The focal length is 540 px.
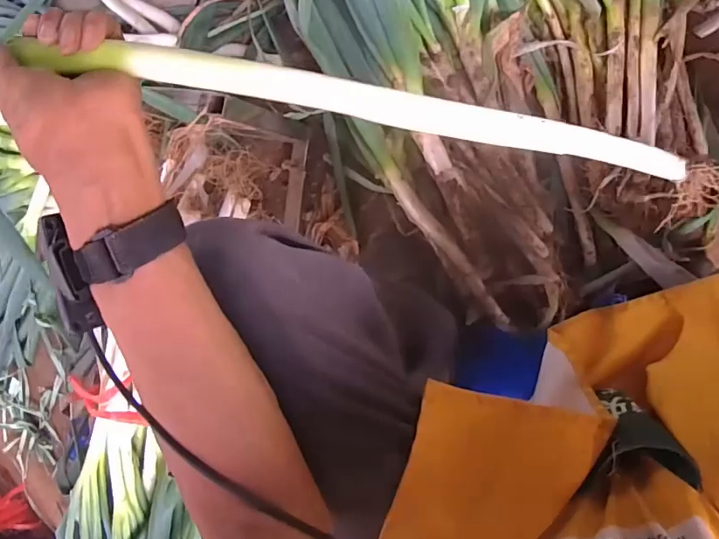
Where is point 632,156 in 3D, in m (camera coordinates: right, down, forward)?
(0.177, -0.072, 0.314)

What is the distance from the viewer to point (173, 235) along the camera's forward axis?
0.27m

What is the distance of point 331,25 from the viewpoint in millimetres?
706

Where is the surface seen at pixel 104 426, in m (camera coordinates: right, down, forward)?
(-0.322, 0.200, 0.596)

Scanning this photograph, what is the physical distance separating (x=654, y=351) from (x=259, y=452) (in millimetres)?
380

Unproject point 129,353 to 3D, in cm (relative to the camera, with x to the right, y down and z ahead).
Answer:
(-12.7, 4.8, 27.3)

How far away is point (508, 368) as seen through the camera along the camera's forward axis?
0.66 m

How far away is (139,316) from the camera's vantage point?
0.26m

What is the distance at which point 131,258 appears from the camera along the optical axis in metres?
0.26

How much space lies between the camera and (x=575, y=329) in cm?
48.1

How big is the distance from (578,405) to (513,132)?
241 millimetres

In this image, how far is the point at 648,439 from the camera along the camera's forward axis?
0.36m

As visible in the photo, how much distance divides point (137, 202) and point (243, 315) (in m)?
0.10

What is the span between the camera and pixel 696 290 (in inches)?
17.14

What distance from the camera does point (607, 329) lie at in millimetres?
492
